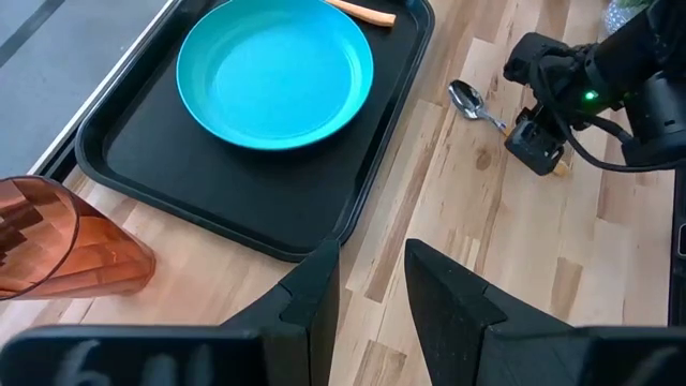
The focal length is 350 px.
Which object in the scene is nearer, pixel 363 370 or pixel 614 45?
pixel 614 45

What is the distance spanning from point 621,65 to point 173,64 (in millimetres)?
522

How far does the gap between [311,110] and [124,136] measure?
0.241 m

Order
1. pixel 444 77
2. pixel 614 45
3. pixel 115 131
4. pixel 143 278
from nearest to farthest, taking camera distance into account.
pixel 614 45 < pixel 143 278 < pixel 115 131 < pixel 444 77

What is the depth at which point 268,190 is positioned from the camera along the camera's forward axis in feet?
1.406

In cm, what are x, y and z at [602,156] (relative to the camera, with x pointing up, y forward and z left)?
(5.6, 47.7, -35.7)

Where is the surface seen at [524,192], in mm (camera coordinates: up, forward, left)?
(5, 451, -234)

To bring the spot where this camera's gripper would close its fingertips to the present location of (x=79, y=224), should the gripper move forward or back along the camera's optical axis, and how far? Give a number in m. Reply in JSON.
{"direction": "forward", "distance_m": 0.140}

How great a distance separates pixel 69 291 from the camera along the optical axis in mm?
261

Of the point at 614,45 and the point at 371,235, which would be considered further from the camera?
the point at 371,235

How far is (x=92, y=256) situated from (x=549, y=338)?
31.2cm

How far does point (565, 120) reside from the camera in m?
0.370

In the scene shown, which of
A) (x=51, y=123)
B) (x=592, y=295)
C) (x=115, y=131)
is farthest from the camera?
(x=51, y=123)

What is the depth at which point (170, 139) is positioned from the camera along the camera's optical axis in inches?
17.49

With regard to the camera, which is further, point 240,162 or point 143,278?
point 240,162

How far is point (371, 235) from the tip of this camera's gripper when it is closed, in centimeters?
31.1

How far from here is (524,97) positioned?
50.5 centimetres

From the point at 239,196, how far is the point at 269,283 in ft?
0.367

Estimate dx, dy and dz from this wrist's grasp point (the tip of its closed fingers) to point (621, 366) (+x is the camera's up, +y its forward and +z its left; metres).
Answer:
(0.001, -0.073, -0.019)

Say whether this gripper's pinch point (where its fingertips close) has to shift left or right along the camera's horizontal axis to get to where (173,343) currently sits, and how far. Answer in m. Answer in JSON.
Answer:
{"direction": "left", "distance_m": 0.028}

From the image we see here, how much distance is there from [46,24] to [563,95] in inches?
85.20

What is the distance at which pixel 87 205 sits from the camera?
0.906 ft

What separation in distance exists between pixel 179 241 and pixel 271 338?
1.349 ft

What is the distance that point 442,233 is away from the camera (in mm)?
425

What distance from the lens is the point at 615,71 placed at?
12.13 inches

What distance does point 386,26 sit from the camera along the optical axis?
0.524m

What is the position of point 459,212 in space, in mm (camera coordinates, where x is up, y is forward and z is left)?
(-21, 436, -143)
